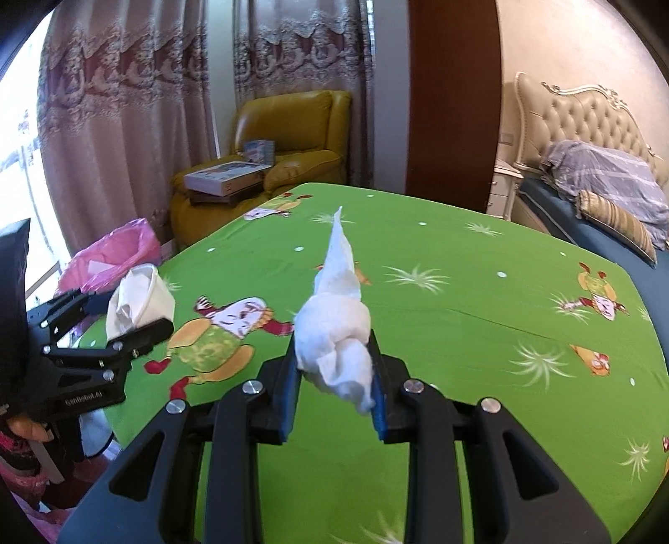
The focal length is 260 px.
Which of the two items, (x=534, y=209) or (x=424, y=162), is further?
(x=534, y=209)

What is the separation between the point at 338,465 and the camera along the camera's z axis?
13.7 cm

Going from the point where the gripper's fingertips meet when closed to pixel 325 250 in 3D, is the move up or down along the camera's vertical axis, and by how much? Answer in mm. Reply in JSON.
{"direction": "up", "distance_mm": 70}

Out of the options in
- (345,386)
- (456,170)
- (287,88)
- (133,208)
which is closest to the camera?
(345,386)

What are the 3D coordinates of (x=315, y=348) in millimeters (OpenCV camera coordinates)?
(-7, 26, 88)

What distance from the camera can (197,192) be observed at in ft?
3.633

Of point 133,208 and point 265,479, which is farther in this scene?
point 133,208

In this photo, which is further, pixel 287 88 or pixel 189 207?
pixel 287 88

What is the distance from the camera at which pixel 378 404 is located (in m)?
0.072

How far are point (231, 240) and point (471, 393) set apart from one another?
14.97 inches

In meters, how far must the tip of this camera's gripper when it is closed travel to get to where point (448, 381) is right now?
0.116

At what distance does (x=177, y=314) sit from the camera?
0.257 m

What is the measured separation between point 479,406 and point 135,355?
0.179 metres

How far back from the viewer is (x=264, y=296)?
0.276 m

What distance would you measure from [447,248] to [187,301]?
349mm

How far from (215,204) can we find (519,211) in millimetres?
1840

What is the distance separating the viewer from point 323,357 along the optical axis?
0.086 meters

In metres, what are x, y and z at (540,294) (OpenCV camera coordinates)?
(0.259, 0.024, 0.248)

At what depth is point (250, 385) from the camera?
0.076 metres

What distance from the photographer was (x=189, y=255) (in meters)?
0.361

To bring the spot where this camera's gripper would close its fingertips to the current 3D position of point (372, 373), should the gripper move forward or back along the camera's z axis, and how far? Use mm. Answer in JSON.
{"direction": "back", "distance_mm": 45}

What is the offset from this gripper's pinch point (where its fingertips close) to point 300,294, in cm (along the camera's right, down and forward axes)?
(-3.8, -1.6, 14.7)

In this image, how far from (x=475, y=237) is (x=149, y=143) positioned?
1595mm

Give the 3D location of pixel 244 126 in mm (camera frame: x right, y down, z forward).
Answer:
(-618, -1022, 1478)

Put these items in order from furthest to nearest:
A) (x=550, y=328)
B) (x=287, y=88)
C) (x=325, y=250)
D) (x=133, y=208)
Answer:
(x=287, y=88)
(x=133, y=208)
(x=325, y=250)
(x=550, y=328)

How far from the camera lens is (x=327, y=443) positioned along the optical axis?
150mm

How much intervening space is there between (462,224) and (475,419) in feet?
1.318
